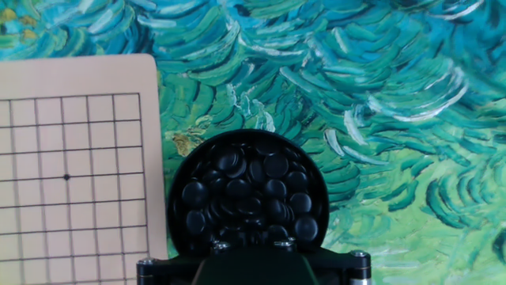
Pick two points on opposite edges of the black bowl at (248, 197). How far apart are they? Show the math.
Physical size ≈ 12.6 cm
Opposite edges: (168, 197), (325, 184)
Size in pixels = √((325 - 168)² + (197 - 184)²) = 158 px
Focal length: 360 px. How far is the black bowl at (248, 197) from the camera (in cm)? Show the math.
Distance = focal length · physical size / size in pixels = 360 · 12.6 / 158 = 28.7 cm
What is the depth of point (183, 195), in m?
0.288
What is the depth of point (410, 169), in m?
0.334
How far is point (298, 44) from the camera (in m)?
0.328
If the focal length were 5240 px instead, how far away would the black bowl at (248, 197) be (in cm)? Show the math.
Distance = focal length · physical size / size in pixels = 5240 · 12.6 / 158 = 417.9 cm
